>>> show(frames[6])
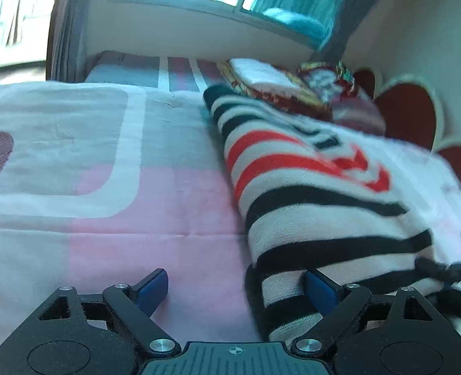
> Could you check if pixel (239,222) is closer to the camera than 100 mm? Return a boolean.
false
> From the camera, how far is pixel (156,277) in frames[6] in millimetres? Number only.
116
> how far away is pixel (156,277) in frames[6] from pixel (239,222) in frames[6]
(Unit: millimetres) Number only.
98
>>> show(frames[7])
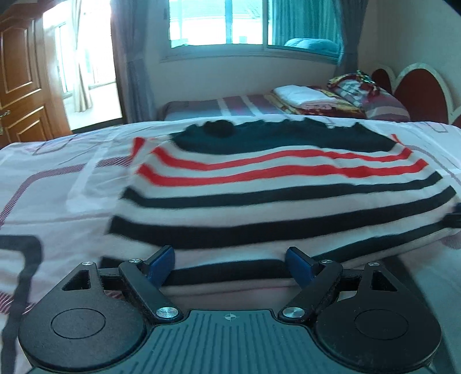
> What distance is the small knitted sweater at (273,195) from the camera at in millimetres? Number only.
197
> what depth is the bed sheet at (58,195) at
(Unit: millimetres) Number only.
217
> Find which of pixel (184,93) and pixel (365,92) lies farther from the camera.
pixel (184,93)
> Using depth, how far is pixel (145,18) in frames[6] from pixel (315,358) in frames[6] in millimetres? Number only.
1858
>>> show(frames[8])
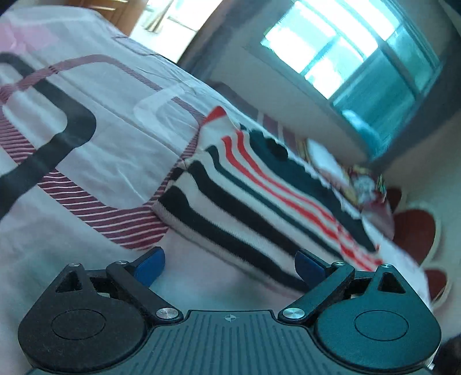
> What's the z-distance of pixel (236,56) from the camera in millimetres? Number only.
1507
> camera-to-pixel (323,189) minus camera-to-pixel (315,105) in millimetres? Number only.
-1297
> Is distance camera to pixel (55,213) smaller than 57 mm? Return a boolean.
false
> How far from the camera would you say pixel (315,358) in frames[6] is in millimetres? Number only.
53
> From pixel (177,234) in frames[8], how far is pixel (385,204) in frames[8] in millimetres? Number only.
1831
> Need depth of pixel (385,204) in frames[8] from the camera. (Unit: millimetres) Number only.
1442
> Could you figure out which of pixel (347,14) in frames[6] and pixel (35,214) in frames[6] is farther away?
pixel (347,14) in frames[6]
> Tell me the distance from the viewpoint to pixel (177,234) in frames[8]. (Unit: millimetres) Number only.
158
